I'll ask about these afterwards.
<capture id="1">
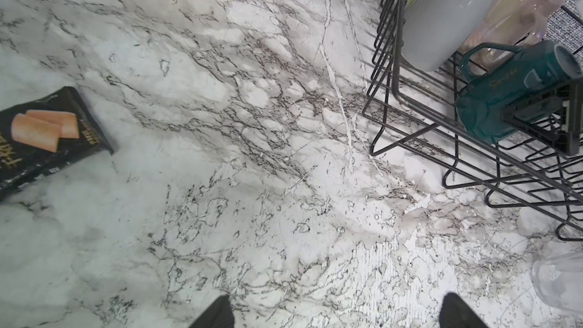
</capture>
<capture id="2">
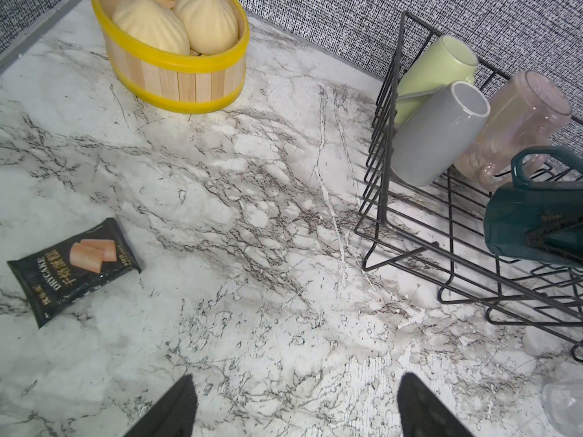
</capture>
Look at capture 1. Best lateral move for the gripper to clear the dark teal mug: left.
